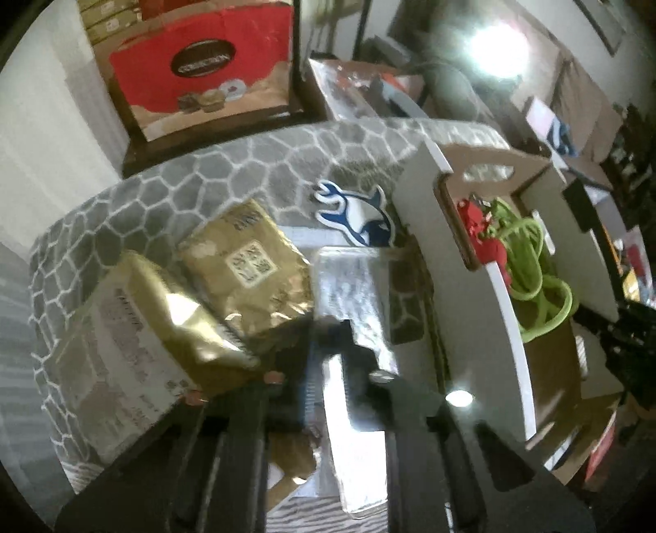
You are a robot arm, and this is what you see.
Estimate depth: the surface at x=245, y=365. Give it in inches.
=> 4.0 inches.
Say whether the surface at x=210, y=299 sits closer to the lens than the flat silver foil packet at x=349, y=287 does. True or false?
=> True.
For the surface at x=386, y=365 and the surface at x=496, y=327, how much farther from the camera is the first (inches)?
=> 1.7 inches.
